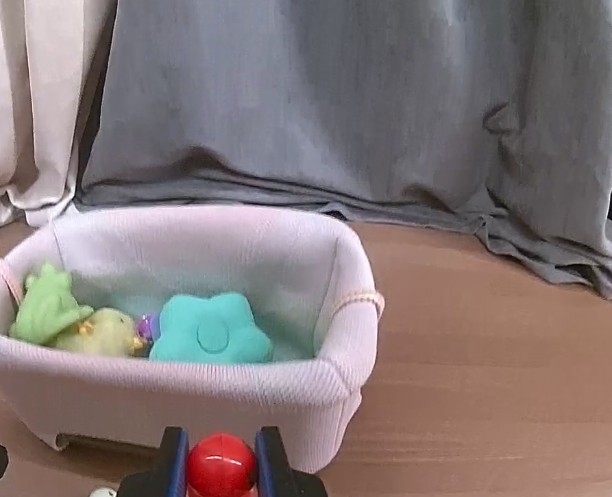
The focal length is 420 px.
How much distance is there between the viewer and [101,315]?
249 mm

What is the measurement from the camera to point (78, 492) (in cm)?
20.1

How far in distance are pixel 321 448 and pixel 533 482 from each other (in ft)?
0.551

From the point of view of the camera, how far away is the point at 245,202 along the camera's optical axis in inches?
21.01

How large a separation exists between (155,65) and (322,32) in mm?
187

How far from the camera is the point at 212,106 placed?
1.428 feet

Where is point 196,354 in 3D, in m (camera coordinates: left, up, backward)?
(0.065, -0.063, -0.239)

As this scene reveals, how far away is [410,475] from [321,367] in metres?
0.131

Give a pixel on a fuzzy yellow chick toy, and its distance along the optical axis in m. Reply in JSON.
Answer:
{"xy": [103, 333], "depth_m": 0.234}

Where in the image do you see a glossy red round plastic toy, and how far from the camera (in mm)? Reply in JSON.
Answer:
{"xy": [223, 475], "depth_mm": 89}

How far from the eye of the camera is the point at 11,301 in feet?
0.712

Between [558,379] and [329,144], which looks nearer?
[558,379]

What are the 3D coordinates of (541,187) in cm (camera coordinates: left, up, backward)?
(-27.4, 8.1, -43.1)

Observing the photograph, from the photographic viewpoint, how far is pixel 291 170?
0.518 m

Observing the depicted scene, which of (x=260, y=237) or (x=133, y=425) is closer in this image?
(x=133, y=425)

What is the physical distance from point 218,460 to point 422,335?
11.65 inches

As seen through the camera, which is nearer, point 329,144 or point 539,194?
point 539,194

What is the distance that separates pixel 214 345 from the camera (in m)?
0.249

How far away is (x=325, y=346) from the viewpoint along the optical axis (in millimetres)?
187
